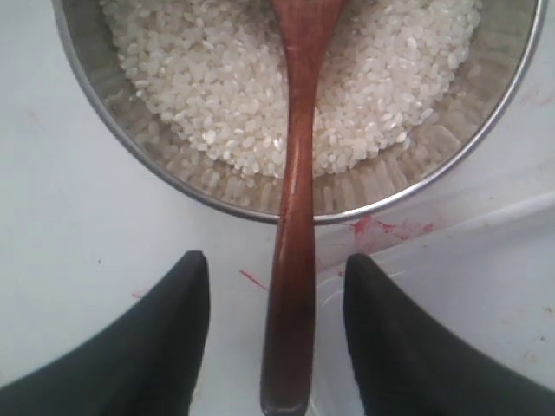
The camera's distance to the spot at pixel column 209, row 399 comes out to 8.8 in.
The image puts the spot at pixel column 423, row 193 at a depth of 8.2 in.
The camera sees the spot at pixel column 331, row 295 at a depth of 8.5 in.
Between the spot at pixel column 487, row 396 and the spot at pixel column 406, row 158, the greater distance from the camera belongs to the spot at pixel column 406, row 158.
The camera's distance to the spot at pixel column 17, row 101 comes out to 7.5 in.
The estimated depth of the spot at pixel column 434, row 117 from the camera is 5.7 in.
